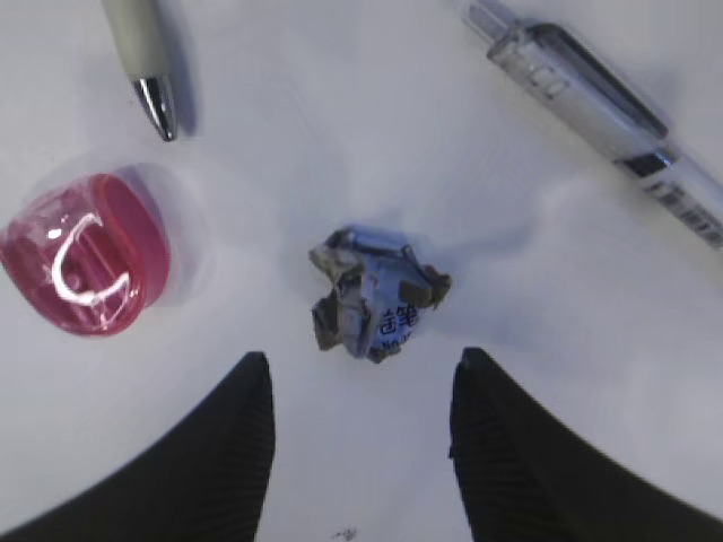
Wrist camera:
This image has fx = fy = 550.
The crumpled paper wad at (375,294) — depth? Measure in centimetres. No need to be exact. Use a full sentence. Measured from the camera, the crumpled paper wad at (375,294) is 14 cm away.
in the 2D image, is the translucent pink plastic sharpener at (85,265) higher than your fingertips Yes.
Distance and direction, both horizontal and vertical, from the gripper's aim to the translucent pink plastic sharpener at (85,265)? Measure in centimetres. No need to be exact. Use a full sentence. In the plane at right angles to the fingers, the tool must move to align with the translucent pink plastic sharpener at (85,265) by 7 cm left and 1 cm up.
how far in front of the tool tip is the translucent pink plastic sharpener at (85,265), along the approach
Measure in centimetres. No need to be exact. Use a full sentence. Along where the gripper points, the separation between its tips and the translucent pink plastic sharpener at (85,265) is 4 cm.
